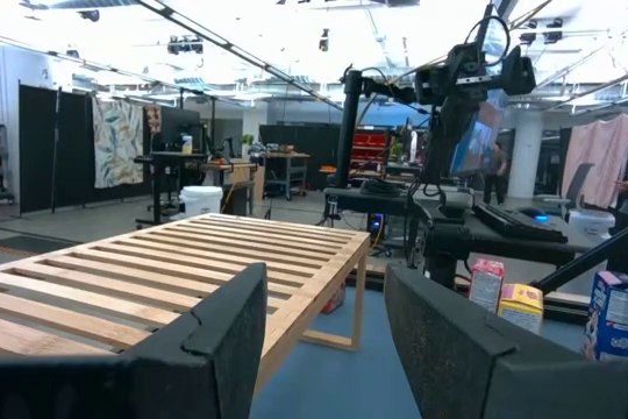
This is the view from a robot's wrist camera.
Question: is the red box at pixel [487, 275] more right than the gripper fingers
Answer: Yep

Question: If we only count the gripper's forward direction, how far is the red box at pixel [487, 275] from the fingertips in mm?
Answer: Around 243mm

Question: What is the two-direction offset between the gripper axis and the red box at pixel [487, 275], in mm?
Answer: Right: 188mm and down: 135mm

